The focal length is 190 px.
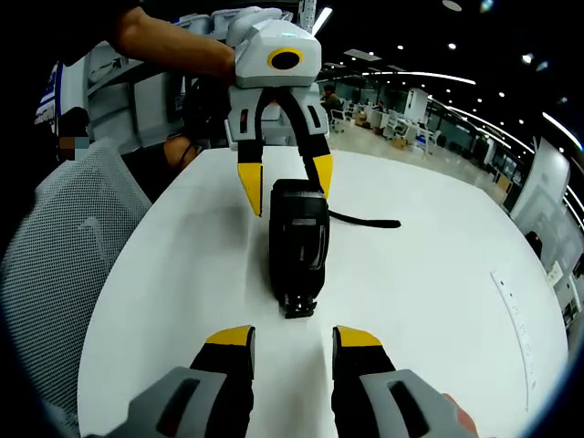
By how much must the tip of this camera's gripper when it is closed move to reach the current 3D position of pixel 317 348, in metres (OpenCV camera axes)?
(0.014, 0.035, 0.014)

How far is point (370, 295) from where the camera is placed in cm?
18.1

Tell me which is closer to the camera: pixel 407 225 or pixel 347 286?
pixel 347 286

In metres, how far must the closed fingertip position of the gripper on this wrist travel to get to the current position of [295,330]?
0.03

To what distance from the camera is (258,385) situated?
111 mm

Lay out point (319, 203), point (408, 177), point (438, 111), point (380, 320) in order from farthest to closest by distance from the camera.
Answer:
point (438, 111), point (408, 177), point (380, 320), point (319, 203)

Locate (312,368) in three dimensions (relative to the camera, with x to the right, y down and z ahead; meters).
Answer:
(0.014, 0.108, 0.126)

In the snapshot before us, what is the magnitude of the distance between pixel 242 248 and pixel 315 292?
10.4cm

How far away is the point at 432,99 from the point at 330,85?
2882 mm

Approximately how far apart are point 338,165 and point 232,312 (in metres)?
0.39

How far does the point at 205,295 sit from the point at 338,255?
0.491 feet

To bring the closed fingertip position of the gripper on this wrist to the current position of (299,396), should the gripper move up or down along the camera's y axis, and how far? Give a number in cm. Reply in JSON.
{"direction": "down", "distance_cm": 6.2}

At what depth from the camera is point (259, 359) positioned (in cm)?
12.8

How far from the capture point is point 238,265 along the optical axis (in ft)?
0.65

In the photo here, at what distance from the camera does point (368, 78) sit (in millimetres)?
3798

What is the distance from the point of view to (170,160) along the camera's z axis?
775 millimetres

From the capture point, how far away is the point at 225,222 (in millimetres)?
249

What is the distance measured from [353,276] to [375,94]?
5826 mm

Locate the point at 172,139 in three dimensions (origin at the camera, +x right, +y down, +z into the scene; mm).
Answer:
(-630, -480, 769)

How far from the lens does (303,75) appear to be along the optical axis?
13.3 centimetres

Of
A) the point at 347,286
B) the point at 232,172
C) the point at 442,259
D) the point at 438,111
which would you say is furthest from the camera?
the point at 438,111

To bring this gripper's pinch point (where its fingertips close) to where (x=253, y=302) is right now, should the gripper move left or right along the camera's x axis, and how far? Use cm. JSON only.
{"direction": "left", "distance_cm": 4.2}

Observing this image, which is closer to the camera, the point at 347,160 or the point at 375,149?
the point at 347,160

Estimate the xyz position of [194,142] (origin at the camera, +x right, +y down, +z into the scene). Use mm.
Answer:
(-525, -469, 839)

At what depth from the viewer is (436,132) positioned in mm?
3611

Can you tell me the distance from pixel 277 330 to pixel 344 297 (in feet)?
0.24

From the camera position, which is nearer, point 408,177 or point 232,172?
point 232,172
